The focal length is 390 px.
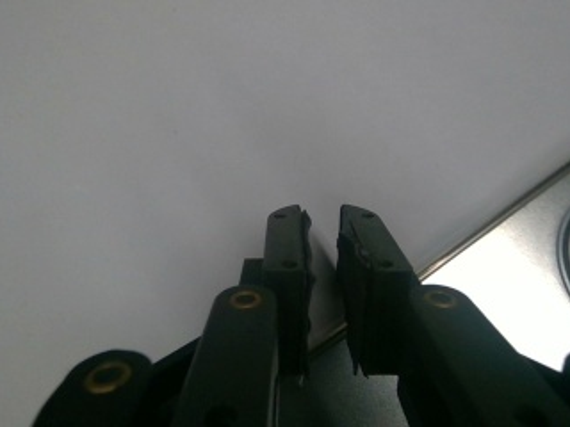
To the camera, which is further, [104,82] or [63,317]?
[104,82]

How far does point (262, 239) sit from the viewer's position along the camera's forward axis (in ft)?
0.501

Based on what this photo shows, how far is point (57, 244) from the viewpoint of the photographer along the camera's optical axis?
15.6 cm

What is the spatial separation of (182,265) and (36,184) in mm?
74

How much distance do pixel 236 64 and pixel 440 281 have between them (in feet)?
0.410

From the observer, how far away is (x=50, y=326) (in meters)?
0.147

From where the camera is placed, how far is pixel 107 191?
0.161m

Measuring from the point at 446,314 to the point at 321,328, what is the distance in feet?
0.225

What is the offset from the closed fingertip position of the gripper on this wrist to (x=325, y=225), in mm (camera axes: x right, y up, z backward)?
(6, 2, -36)

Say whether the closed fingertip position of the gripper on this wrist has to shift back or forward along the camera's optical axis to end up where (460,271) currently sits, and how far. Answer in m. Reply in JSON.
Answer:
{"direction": "forward", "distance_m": 0.024}

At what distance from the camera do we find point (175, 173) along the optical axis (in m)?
0.162

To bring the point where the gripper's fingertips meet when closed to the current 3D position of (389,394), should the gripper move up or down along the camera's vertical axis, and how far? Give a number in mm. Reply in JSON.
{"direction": "down", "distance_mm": 46}

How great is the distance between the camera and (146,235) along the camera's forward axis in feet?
0.509

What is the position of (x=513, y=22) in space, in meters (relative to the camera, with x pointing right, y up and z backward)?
(0.106, 0.088, -0.177)

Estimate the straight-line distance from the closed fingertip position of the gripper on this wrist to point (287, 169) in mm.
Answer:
54

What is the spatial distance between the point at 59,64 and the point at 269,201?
121 millimetres

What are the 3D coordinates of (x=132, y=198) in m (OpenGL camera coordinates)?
(-0.063, 0.006, -0.160)

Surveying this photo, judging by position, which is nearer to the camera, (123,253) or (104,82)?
(123,253)

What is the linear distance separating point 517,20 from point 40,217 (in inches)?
8.98

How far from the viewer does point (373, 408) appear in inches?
4.37

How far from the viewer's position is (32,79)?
7.02 inches

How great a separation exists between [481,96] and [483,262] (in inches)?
2.90

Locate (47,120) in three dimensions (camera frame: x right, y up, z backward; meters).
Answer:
(-0.106, 0.042, -0.172)

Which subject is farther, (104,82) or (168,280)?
(104,82)

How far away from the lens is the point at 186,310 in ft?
0.474
